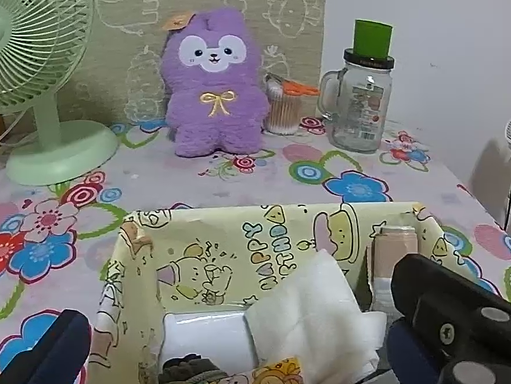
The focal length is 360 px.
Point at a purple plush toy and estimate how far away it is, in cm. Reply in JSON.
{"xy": [213, 84], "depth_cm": 43.1}
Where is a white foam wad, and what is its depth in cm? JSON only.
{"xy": [312, 320], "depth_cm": 17.4}
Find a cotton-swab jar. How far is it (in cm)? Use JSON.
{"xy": [284, 107], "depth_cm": 50.0}
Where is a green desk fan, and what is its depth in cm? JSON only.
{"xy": [1, 38], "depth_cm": 26.2}
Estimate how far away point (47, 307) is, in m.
0.258
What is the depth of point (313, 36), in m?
0.518
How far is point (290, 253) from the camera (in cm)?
22.3
